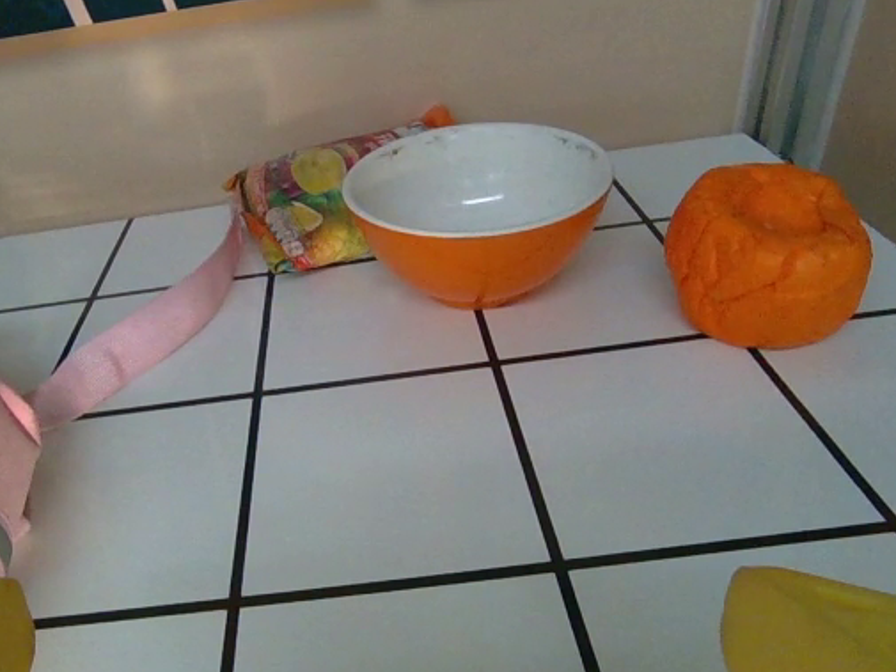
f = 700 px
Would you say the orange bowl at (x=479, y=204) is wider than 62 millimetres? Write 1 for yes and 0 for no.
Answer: 1
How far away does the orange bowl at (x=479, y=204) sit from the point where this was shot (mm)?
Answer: 345 millimetres
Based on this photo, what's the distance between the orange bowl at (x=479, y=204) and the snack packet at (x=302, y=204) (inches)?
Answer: 3.7 inches
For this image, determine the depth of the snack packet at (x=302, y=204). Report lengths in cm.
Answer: 37.5 centimetres
